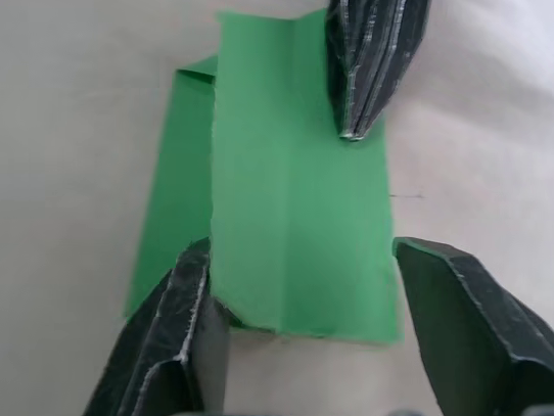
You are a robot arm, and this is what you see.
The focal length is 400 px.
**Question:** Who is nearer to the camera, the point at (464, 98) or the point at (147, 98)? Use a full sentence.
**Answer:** In the depth comparison of the point at (464, 98) and the point at (147, 98), the closer one is the point at (147, 98).

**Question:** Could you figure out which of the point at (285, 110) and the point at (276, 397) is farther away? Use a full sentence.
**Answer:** Measured from the camera, the farther of the point at (285, 110) and the point at (276, 397) is the point at (285, 110).

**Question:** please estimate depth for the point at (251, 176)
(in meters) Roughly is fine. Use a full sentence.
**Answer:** The camera is separated from the point at (251, 176) by 0.10 m.

